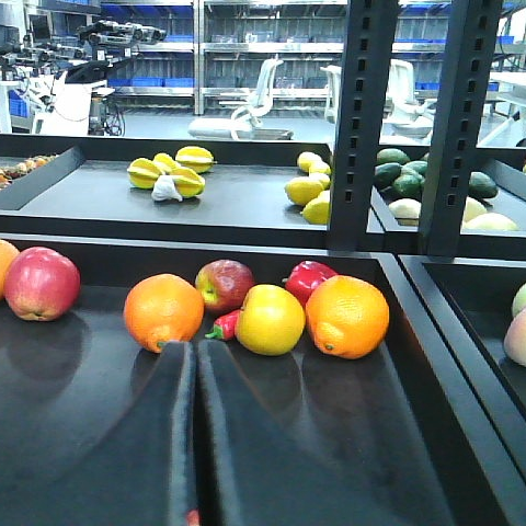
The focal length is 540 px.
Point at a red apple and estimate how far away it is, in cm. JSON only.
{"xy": [41, 285], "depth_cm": 67.1}
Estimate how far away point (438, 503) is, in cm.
43.8
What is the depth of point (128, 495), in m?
0.063
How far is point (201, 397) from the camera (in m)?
0.096
